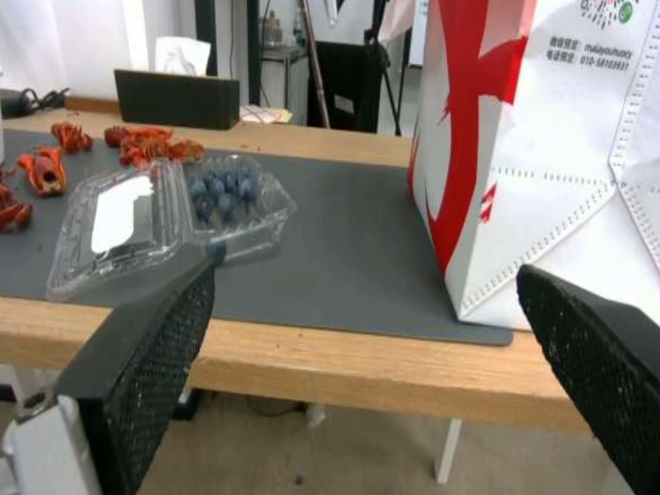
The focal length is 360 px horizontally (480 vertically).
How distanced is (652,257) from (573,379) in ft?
0.726

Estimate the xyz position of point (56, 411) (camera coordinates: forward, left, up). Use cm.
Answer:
(6.5, 5.0, -2.2)

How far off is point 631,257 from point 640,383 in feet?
0.752

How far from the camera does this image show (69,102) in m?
0.838

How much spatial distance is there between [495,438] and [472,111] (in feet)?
3.945

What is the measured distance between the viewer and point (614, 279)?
0.253m

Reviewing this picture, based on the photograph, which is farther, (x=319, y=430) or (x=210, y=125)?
(x=319, y=430)

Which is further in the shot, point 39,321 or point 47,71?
point 47,71

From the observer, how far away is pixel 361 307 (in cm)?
29.7

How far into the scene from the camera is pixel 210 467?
107.6 cm

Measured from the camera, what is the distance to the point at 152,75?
0.742 m

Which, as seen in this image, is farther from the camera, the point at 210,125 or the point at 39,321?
the point at 210,125

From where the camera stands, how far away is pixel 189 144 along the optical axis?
1.830ft

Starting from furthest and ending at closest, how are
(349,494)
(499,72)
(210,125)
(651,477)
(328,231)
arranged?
(349,494) > (210,125) > (328,231) > (499,72) > (651,477)

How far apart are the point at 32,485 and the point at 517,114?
24.9 cm

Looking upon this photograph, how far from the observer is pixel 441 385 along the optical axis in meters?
0.234

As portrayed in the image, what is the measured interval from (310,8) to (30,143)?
8.000 ft

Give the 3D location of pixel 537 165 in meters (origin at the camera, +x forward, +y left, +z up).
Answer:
(0.231, -0.133, 0.040)

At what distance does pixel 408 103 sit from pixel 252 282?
2.643m

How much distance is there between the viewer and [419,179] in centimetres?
40.7

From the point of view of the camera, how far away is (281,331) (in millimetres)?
267

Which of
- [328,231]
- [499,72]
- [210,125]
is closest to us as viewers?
[499,72]

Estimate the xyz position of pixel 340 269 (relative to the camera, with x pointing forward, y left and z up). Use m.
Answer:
(0.344, -0.010, -0.016)
